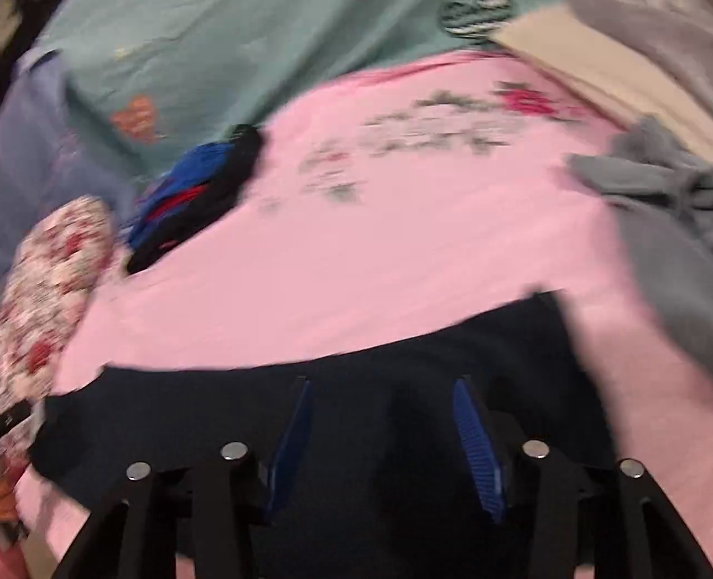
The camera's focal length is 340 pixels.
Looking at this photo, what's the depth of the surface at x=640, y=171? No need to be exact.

about 18 centimeters

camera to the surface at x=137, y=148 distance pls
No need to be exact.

about 68 centimeters

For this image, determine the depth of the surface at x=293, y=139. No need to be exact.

about 50 centimeters

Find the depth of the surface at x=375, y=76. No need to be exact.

about 51 centimeters

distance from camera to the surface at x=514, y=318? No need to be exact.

about 17 centimeters

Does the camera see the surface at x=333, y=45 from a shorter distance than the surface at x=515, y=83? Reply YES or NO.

NO

